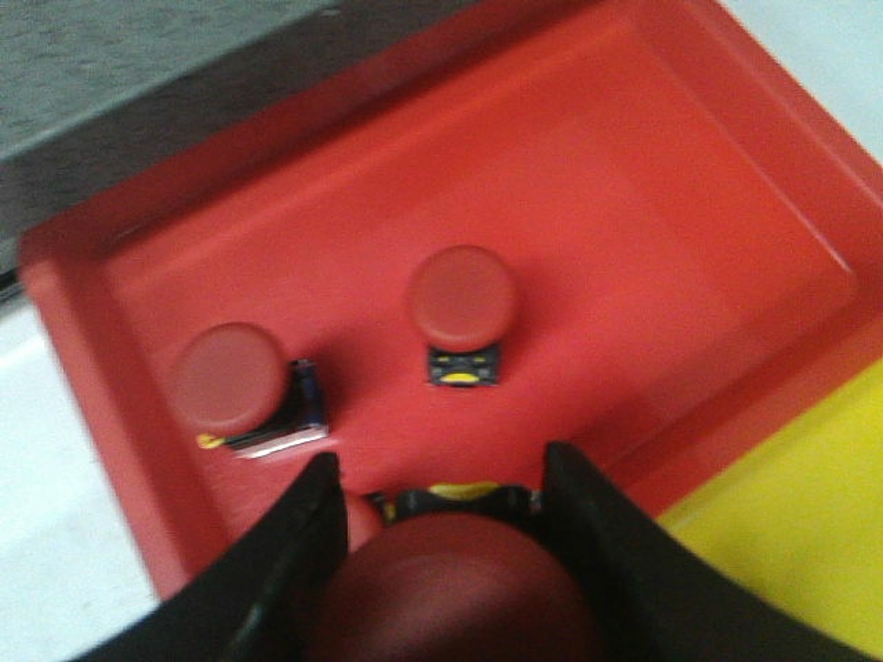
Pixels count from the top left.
the red button at [461, 297] camera depth: 0.235 m
the red button at [461, 297]_width: 0.037 m
range to the red tray: 0.319 m
